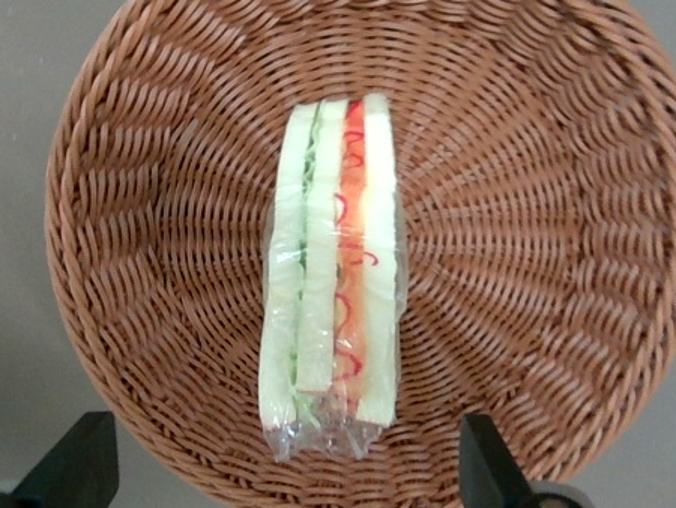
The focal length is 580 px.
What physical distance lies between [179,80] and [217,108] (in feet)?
0.075

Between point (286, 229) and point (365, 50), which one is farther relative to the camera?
point (365, 50)

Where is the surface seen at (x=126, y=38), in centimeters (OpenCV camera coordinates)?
(-9.0, -9.2, 24.3)

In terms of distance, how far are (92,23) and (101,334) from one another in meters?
0.160

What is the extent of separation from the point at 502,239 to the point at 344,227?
0.376 feet

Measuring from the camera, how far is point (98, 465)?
13.9cm

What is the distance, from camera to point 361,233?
0.709 feet

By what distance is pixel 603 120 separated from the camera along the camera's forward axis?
0.263 meters

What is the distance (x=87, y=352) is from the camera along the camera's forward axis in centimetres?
28.1

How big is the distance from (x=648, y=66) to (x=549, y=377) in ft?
0.508

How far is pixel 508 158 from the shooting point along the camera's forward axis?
0.288 m

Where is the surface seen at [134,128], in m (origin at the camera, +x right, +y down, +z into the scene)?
(-0.097, -0.060, 0.276)

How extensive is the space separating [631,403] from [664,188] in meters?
0.098

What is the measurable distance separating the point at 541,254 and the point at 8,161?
28.9cm

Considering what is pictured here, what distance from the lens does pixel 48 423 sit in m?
0.348

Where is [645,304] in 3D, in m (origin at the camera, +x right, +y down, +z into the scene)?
(0.140, 0.023, 0.266)

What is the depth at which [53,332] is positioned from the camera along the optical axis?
0.335 m

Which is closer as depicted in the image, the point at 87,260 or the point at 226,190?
the point at 87,260

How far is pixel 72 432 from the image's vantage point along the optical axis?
0.443ft

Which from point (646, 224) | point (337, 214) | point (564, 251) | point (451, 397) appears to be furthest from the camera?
point (451, 397)

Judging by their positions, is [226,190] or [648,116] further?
[226,190]

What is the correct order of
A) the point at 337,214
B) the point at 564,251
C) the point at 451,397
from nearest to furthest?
the point at 337,214, the point at 564,251, the point at 451,397

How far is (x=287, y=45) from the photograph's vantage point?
0.283m
